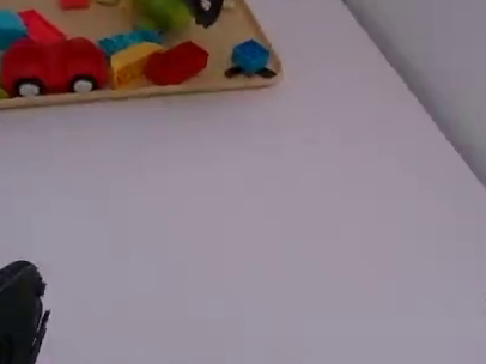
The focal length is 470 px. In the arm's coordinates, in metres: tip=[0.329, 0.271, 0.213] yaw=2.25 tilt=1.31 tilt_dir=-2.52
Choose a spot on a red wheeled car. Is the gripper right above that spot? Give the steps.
Red wheeled car: pixel (71, 65)
Going straight down, the gripper lands: below the image
Error right in the image ≈ -0.148 m
Error up in the image ≈ 0.321 m
Image right, in the arm's axes = (cos(yaw), sin(yaw)) = (cos(2.25), sin(2.25)) = (-0.628, 0.778)
Image up, in the arm's axes = (-sin(yaw), cos(yaw)) = (-0.778, -0.628)
Move = error right × image right + error up × image up = -0.148 × (-0.628, 0.778) + 0.321 × (-0.778, -0.628) = (-0.157, -0.317) m
Target = tip + move = (0.329, 0.271) + (-0.157, -0.317) = (0.172, -0.046) m
Length of the move = √((-0.157)² + (-0.317)²) = 0.354 m
Lined up (within 0.02 m)? 0.354 ≥ 0.02, so no
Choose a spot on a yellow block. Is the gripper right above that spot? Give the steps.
Yellow block: pixel (127, 62)
Going straight down, the gripper lands: below the image
Error right in the image ≈ -0.098 m
Error up in the image ≈ 0.339 m
Image right, in the arm's axes = (cos(yaw), sin(yaw)) = (cos(2.25), sin(2.25)) = (-0.628, 0.778)
Image up, in the arm's axes = (-sin(yaw), cos(yaw)) = (-0.778, -0.628)
Move = error right × image right + error up × image up = -0.098 × (-0.628, 0.778) + 0.339 × (-0.778, -0.628) = (-0.202, -0.289) m
Target = tip + move = (0.329, 0.271) + (-0.202, -0.289) = (0.127, -0.018) m
Length of the move = √((-0.202)² + (-0.289)²) = 0.353 m
Lined up (within 0.02 m)? 0.353 ≥ 0.02, so no
